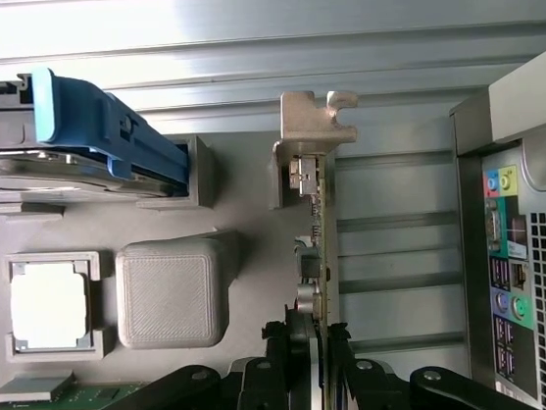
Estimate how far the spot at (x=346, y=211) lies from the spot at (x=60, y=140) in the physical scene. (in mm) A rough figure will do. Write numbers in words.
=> one hundred eighty-seven millimetres
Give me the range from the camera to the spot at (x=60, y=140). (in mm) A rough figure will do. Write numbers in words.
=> eighty-eight millimetres
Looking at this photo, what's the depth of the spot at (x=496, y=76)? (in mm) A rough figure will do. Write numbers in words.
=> two hundred forty-nine millimetres
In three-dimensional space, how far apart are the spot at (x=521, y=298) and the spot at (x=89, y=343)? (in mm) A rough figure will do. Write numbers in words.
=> two hundred forty-seven millimetres
